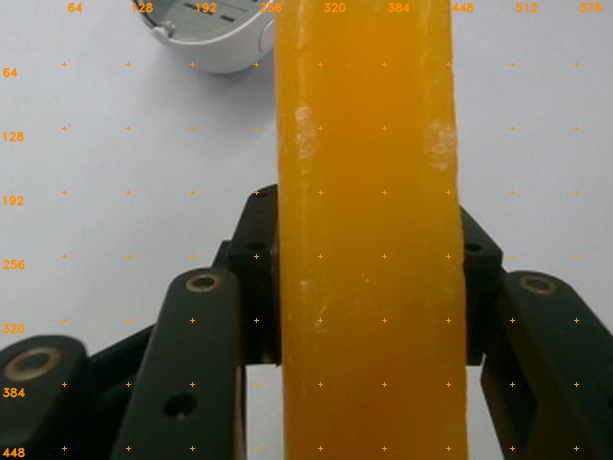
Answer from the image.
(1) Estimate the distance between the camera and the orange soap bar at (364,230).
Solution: About 7.5 cm.
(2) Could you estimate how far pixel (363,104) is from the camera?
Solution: About 7.6 cm.
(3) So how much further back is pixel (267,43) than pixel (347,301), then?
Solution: About 15.0 cm.
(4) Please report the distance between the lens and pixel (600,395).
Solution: About 5.1 cm.
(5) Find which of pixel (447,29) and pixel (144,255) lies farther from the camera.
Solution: Pixel (144,255).
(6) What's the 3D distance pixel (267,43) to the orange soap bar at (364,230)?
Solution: About 18.2 cm.
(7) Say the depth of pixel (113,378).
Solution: About 6.9 cm.
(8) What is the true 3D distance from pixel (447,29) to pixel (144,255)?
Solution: About 20.0 cm.
